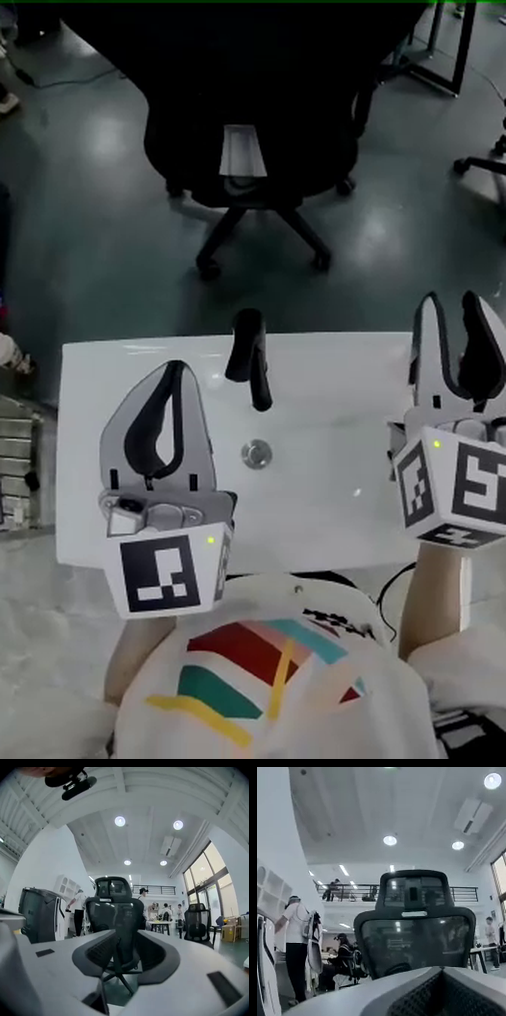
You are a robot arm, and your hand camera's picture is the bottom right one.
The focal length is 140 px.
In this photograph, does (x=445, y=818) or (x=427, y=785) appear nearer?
(x=427, y=785)

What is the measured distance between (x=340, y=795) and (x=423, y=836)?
149.33 inches

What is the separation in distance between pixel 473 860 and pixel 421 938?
6906 mm

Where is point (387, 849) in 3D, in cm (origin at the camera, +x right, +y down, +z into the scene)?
(21.3, -202.7, 707.3)

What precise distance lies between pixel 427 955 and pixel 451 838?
669.0 cm

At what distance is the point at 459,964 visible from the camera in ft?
1.719

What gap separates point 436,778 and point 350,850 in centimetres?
484.9

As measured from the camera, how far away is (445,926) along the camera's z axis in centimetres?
53.4

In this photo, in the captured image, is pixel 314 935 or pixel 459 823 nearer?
pixel 314 935

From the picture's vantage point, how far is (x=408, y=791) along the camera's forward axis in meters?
4.613

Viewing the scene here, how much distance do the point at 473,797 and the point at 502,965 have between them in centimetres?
599.3

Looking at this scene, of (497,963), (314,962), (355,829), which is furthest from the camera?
(355,829)

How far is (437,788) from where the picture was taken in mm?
4183

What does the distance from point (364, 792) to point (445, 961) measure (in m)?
5.968

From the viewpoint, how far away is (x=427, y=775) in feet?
12.894

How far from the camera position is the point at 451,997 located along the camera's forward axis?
0.229 ft

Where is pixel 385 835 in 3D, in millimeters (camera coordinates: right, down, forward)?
(76, -2496, 6548)

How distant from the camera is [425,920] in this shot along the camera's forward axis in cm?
55.0

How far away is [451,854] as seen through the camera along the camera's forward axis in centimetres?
680.6

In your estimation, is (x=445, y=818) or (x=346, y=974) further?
(x=445, y=818)

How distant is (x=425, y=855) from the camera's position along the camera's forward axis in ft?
23.258

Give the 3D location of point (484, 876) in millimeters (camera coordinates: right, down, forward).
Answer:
(4947, -786, 5885)

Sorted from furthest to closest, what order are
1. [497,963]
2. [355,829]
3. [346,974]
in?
[355,829] → [497,963] → [346,974]
